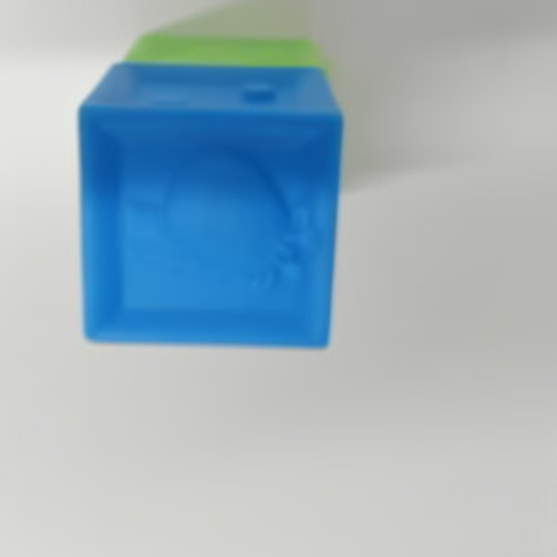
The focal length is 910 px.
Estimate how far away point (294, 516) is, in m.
0.335
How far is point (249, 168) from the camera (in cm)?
18.9
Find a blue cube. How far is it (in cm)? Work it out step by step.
Location: (211, 163)
Edges: (84, 200), (336, 208)
Size in pixels = sqrt((336 - 84)**2 + (208 - 200)**2) = 252 px
Real size ~ 5.3 cm
Depth = focal length * real size / size in pixels = 910 * 5.3 / 252 = 19.1 cm
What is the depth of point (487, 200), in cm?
29.8
